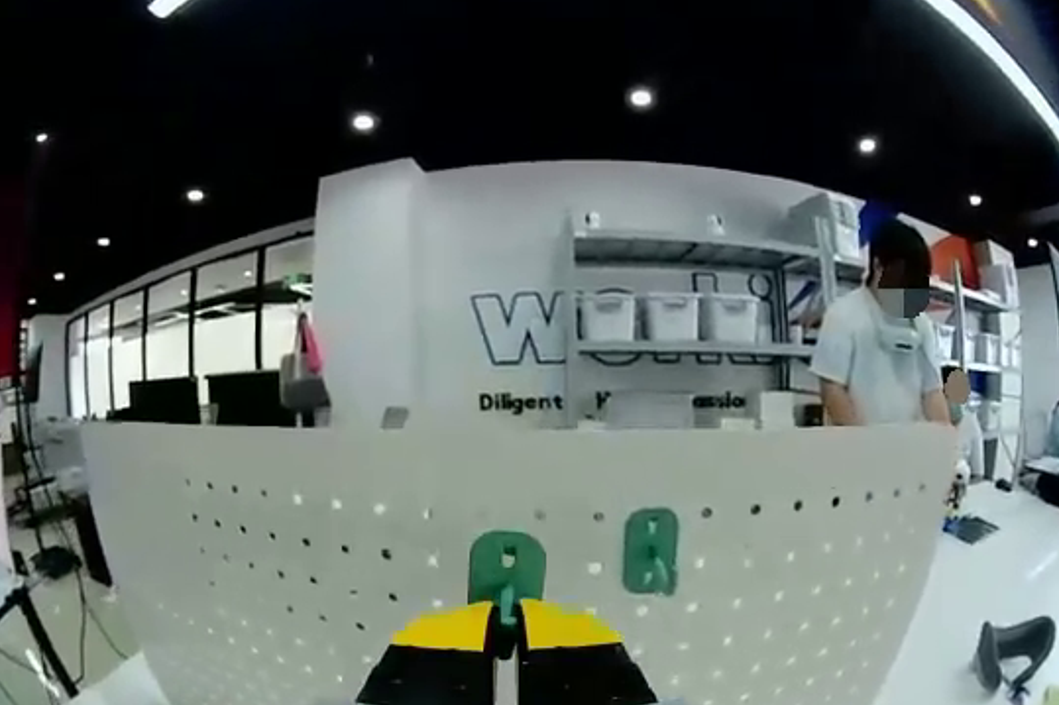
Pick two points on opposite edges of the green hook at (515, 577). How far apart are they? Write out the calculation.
Physical size ≈ 2.5 cm
Opposite edges: (468, 577), (545, 577)
Size in the image = 545 - 468 = 77 px
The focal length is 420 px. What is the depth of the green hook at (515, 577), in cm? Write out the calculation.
Depth = focal length * physical size / size in the image = 420 * 2.5 / 77 = 13.6 cm
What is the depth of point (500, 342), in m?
2.619
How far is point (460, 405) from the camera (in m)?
2.676
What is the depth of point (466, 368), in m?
2.655
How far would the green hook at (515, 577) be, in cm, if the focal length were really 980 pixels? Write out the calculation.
Depth = focal length * physical size / size in the image = 980 * 2.5 / 77 = 31.8 cm
